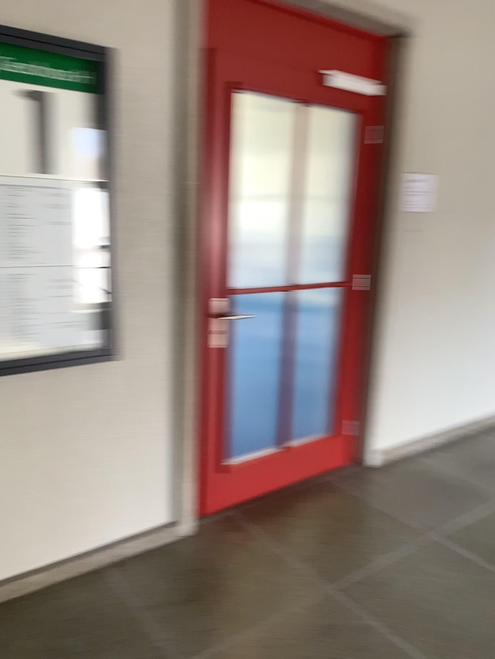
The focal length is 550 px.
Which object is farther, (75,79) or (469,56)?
(469,56)

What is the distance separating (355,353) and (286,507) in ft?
3.16

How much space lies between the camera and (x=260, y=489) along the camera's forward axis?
9.56 feet

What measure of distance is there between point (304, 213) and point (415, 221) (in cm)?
85

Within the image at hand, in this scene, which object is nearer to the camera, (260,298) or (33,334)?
(33,334)

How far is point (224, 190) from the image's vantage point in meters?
2.44

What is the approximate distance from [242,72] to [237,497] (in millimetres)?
2021

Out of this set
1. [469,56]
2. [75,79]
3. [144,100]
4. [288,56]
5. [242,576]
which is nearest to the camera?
[75,79]

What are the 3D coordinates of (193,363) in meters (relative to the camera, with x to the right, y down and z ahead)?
(-0.25, 0.16, 2.47)

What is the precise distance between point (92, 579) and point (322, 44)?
262 cm

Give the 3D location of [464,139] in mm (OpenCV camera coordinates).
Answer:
(1261, -1105, 3225)

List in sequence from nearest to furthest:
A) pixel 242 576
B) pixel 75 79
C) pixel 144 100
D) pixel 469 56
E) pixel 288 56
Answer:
pixel 75 79 → pixel 144 100 → pixel 242 576 → pixel 288 56 → pixel 469 56

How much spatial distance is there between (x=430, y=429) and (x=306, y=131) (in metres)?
2.17

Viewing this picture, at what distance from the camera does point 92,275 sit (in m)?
2.07

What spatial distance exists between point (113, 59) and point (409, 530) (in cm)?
240

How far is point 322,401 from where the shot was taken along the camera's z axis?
10.3 feet

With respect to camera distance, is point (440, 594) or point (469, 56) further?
point (469, 56)

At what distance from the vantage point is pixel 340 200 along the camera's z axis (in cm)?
294

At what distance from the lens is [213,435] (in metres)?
2.65

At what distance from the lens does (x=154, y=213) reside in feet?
7.25

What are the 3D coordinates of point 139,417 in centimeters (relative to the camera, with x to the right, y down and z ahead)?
(-47, 38, 235)

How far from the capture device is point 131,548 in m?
2.38

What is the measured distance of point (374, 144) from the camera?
9.72 feet
